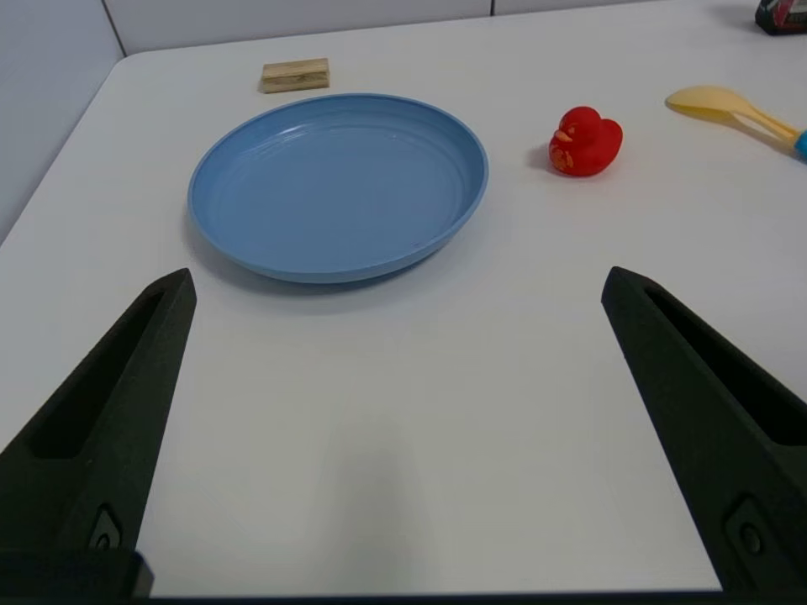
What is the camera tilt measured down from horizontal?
about 47°
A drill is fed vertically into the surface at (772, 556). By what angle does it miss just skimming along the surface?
about 4°
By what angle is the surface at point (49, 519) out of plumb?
about 74°
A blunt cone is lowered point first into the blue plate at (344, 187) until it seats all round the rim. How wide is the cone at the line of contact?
about 18.8 cm
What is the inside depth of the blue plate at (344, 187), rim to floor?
about 2.1 cm
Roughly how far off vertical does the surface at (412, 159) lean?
about 87°
